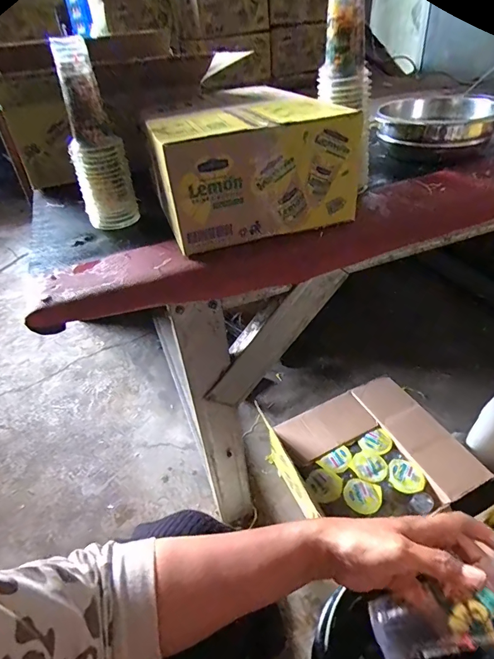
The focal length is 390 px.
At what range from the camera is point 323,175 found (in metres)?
0.472

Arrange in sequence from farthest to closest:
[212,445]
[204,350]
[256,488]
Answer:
[256,488]
[212,445]
[204,350]

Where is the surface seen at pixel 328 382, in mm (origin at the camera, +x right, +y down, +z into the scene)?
(249, 163, 1185)

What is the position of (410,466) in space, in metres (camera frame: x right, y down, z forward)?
(0.350, 0.295, 0.829)

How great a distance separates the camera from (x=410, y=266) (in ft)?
3.742

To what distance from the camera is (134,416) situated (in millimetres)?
1129

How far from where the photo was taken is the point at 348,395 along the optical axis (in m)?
0.976

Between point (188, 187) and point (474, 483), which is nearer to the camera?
point (188, 187)

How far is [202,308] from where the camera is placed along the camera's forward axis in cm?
53.1

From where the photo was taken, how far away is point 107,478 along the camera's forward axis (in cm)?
99.0

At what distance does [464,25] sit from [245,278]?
57.33 inches

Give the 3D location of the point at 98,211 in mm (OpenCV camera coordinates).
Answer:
(-216, -172, 561)

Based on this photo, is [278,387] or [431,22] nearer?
[278,387]

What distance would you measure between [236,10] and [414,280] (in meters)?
0.975

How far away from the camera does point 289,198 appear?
47.7 cm

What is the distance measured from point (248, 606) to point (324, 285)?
419 millimetres

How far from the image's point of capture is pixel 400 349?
3.910 ft

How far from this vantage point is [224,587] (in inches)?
12.88

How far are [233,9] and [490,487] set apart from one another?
1.438 meters

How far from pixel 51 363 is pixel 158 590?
1.179m

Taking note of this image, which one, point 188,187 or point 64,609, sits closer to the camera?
point 64,609

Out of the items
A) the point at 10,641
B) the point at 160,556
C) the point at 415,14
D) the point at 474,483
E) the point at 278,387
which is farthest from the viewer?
the point at 415,14

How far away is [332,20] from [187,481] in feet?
3.147
